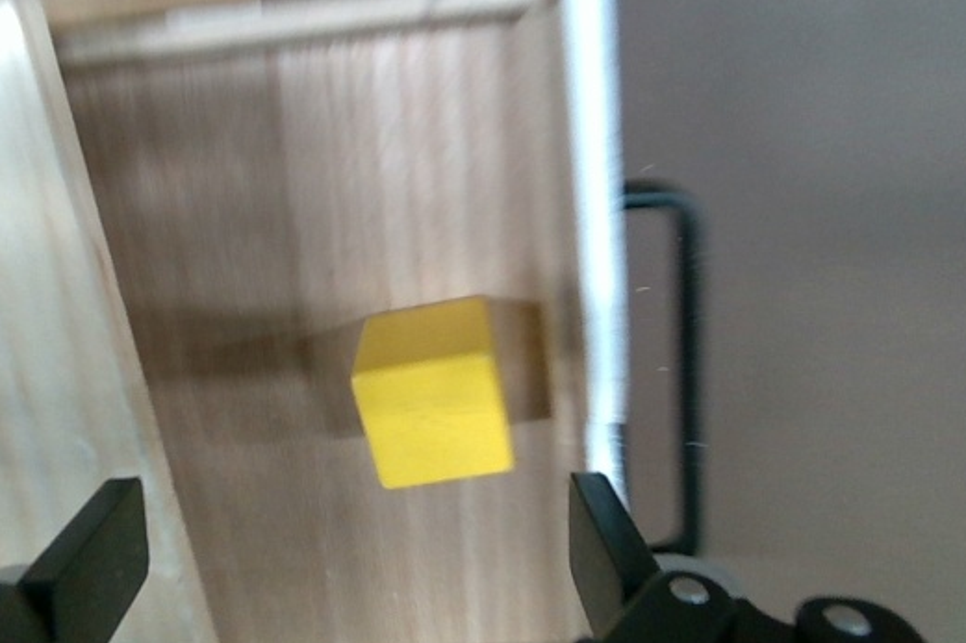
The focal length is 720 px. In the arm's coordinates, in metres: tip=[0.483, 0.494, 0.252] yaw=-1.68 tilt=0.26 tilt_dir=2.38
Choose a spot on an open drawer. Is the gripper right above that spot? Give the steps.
Open drawer: pixel (364, 147)
Where the gripper would land: (425, 277)
Error right in the image: about -0.023 m
Error up in the image: about 0.052 m
Image right, in the arm's axes = (cos(yaw), sin(yaw)) = (cos(-1.68), sin(-1.68)) = (-0.109, -0.994)
Image up, in the arm's axes = (-sin(yaw), cos(yaw)) = (0.994, -0.109)
Move = error right * image right + error up * image up = -0.023 * (-0.109, -0.994) + 0.052 * (0.994, -0.109) = (0.054, 0.017) m
Target = tip + move = (0.483, 0.494) + (0.054, 0.017) = (0.537, 0.511) m
Distance to move = sqrt(0.054^2 + 0.017^2) = 0.057 m
Lined up (within 0.02 m)? 0.057 >= 0.02, so no
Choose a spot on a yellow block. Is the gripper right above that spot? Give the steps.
Yellow block: pixel (432, 391)
Where the gripper would land: (425, 277)
Error right in the image: about 0.008 m
Error up in the image: about -0.025 m
Image right, in the arm's axes = (cos(yaw), sin(yaw)) = (cos(-1.68), sin(-1.68)) = (-0.109, -0.994)
Image up, in the arm's axes = (-sin(yaw), cos(yaw)) = (0.994, -0.109)
Move = error right * image right + error up * image up = 0.008 * (-0.109, -0.994) + (-0.025) * (0.994, -0.109) = (-0.026, -0.005) m
Target = tip + move = (0.483, 0.494) + (-0.026, -0.005) = (0.457, 0.489) m
Distance to move = sqrt((-0.026)^2 + (-0.005)^2) = 0.026 m
Lined up (within 0.02 m)? 0.026 >= 0.02, so no
